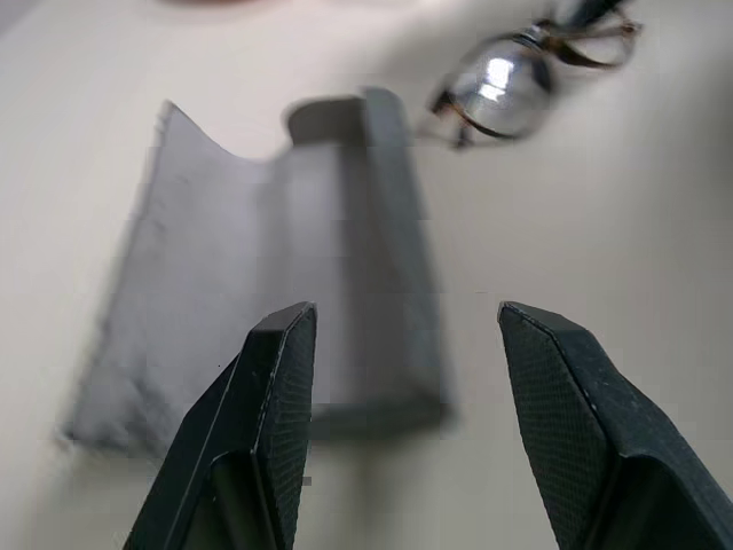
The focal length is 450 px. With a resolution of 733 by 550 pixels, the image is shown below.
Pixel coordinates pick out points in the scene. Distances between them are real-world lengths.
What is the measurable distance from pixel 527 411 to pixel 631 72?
0.668 ft

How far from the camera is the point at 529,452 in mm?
88

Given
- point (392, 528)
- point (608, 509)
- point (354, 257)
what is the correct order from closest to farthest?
1. point (608, 509)
2. point (392, 528)
3. point (354, 257)

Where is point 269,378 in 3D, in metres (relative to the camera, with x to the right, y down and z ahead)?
(-0.015, 0.016, 0.070)

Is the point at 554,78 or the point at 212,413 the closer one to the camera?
the point at 212,413

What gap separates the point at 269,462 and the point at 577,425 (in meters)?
0.04

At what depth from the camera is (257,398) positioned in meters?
0.07

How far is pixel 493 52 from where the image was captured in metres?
0.24

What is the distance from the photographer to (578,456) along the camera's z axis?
0.07 m

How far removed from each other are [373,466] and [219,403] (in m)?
0.08

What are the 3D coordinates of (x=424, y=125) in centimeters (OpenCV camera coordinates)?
(2.9, -7.4, 22.1)

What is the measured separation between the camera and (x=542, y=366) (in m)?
0.08

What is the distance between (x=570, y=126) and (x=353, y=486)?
0.18 metres

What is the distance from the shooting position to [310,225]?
199 mm

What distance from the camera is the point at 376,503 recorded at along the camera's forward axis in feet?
0.41

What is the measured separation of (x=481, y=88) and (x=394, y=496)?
0.19 metres

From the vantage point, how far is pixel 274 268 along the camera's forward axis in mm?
189

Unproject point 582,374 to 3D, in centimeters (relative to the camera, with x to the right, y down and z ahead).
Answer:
(3.3, 1.5, 6.8)

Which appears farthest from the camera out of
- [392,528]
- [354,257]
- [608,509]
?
[354,257]

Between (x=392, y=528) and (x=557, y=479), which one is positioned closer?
(x=557, y=479)

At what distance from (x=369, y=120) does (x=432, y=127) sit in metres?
0.05

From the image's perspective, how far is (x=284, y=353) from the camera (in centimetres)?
7.6
